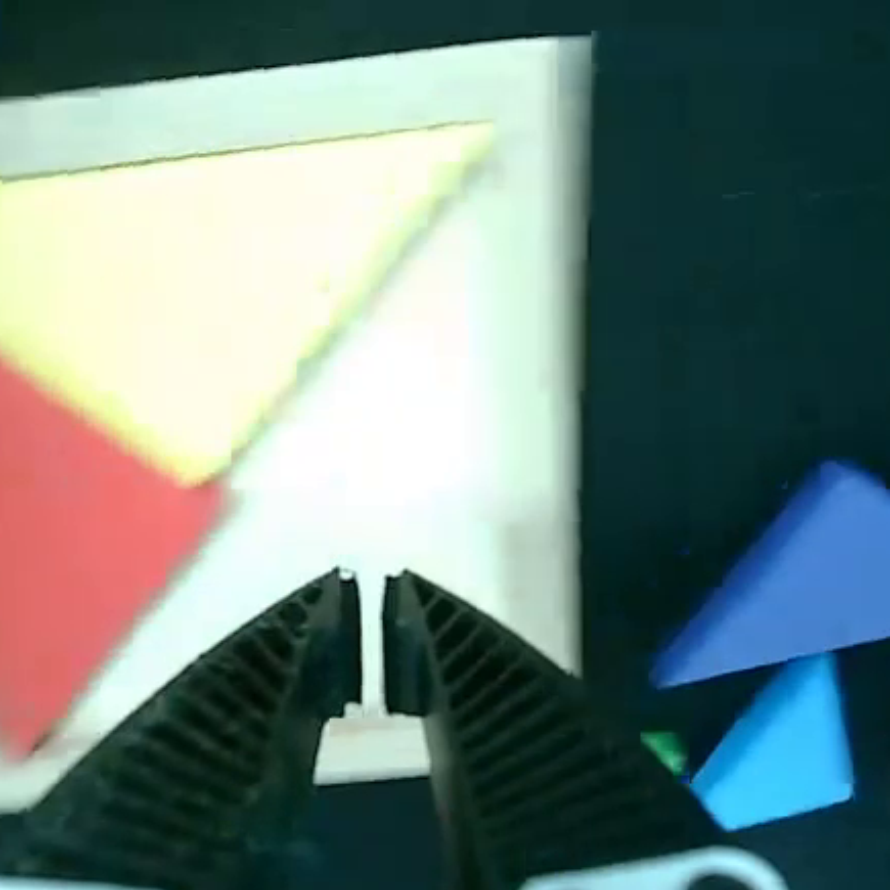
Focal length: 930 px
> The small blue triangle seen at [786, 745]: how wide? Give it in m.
About 0.027 m.
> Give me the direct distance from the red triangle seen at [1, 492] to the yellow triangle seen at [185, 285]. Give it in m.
About 0.050 m.
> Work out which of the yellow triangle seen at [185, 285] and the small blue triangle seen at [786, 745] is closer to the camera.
The yellow triangle.
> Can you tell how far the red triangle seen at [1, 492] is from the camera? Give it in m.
About 0.158 m.
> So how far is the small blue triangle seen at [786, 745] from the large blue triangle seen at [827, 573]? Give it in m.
About 0.037 m.
